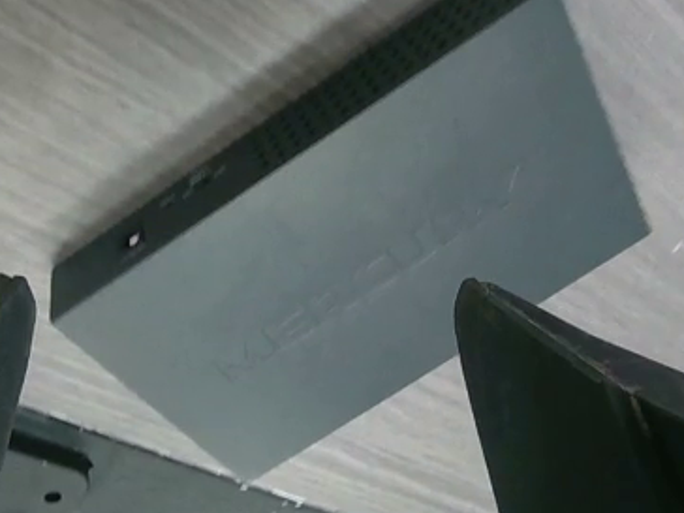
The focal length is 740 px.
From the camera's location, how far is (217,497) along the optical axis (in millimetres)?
294

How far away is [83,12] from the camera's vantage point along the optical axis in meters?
0.174

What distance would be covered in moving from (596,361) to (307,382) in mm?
145

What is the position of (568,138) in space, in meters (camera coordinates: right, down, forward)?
(0.063, -0.033, 0.213)

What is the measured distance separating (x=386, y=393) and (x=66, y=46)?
0.149 meters

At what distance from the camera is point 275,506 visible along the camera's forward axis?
0.308 meters

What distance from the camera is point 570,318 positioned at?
29.5cm

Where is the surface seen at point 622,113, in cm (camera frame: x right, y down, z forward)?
(8.9, -4.6, 24.4)

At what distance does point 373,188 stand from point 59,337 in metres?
0.110

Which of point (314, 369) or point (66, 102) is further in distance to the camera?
point (314, 369)

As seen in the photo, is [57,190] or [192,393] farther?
[192,393]

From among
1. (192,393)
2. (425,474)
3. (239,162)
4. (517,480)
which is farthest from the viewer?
(425,474)

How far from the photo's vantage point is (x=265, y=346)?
22.5cm

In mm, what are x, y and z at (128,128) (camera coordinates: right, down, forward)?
(-58, -35, 196)

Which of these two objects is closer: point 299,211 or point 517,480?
point 517,480

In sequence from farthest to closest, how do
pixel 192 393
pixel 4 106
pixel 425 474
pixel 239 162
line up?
pixel 425 474
pixel 192 393
pixel 239 162
pixel 4 106

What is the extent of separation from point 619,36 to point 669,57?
0.071 ft

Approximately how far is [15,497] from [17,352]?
14.9 cm

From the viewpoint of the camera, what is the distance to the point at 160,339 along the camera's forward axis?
21.3 cm

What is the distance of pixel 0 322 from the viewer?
128 millimetres

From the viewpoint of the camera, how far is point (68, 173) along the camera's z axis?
0.649 ft

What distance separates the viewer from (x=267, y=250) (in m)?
0.205

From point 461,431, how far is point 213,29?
201 mm
